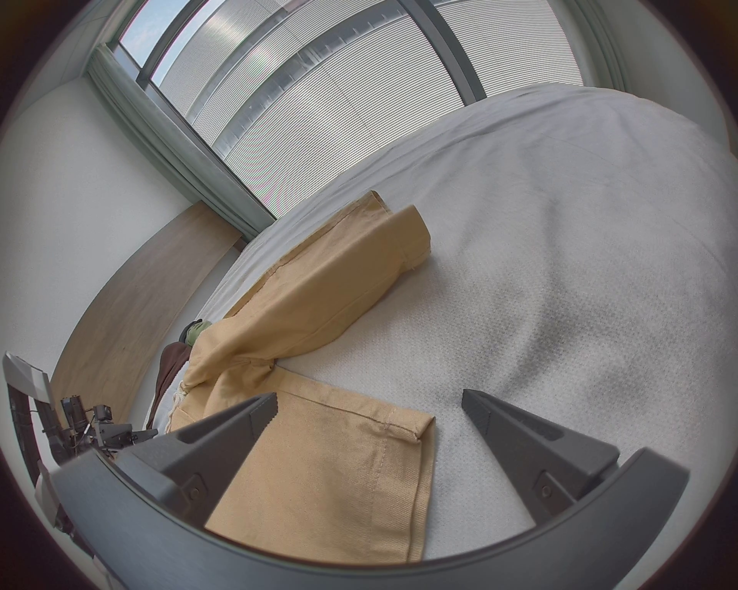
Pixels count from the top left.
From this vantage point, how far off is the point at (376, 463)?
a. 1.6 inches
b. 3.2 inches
b. 3.2 inches
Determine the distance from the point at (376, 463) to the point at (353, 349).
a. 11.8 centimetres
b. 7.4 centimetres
b. 7.4 centimetres
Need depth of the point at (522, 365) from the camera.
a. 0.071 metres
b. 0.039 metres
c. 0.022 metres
a. 0.071 metres
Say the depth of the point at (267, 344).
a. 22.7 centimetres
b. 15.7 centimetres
b. 15.7 centimetres
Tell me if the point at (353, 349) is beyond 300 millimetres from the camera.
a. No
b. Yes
a. No
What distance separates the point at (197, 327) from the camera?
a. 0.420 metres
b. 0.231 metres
a. 0.420 metres
